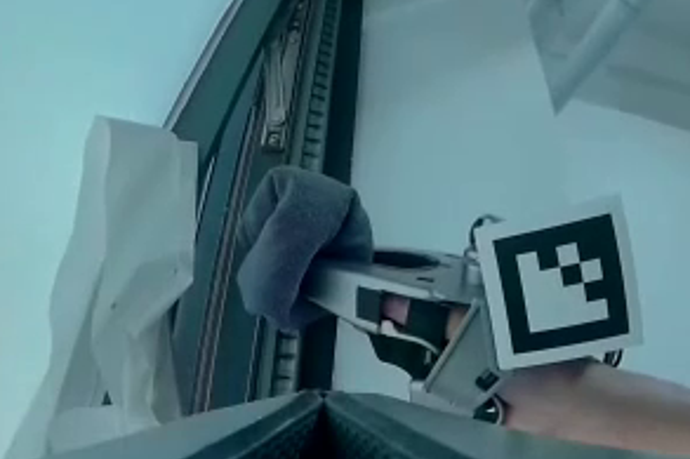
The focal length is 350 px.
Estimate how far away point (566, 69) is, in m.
0.900
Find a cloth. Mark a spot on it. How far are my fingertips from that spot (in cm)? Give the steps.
Where the fingertips would meet: at (342, 382), depth ≈ 11.0 cm
Cloth: at (300, 217), depth ≈ 20.9 cm
Forward = object depth − fingertip depth = 20.9 − 11.0 = 9.9 cm
Right of the fingertips ≈ -1.8 cm
Down from the fingertips ≈ -5.4 cm
Straight-line distance = √(forward² + right² + down²) = √(9.9² + (-1.8)² + (-5.4)²) = 11.4 cm
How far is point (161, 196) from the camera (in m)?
0.256
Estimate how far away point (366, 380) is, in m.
0.295
